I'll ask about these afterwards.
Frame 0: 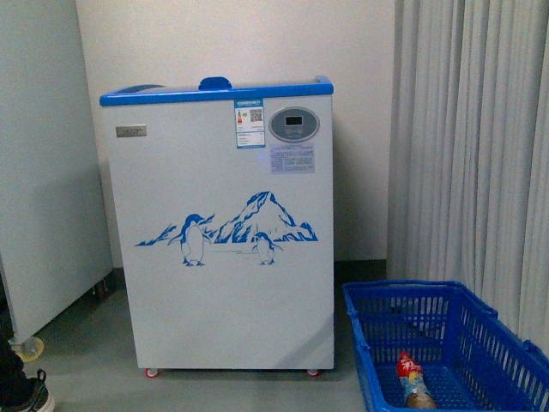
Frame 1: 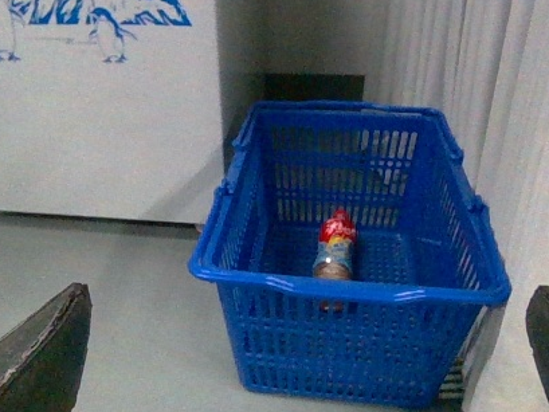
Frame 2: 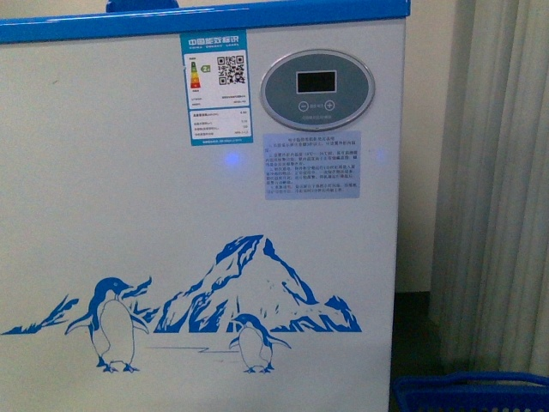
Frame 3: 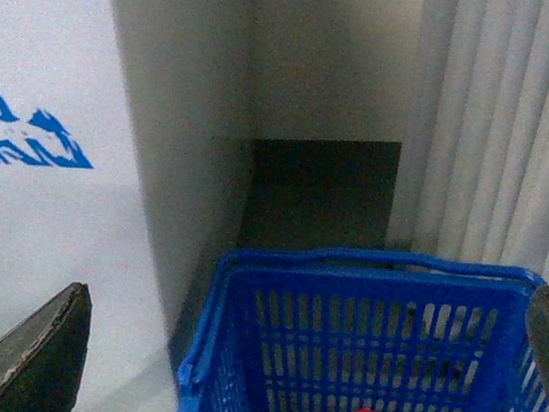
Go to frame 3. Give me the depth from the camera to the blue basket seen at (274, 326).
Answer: 23.1 inches
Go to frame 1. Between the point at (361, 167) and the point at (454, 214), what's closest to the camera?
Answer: the point at (454, 214)
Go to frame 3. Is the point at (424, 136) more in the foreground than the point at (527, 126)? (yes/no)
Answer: no
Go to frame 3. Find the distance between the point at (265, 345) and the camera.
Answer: 24.4 inches
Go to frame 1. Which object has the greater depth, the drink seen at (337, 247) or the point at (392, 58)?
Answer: the point at (392, 58)
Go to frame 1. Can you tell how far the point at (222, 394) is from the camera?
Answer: 28.5 inches
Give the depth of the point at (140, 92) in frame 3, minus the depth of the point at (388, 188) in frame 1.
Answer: -20.5 inches
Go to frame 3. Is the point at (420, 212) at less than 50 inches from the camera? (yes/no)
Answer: yes
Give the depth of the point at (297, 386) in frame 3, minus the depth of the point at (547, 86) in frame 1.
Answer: 7.2 inches
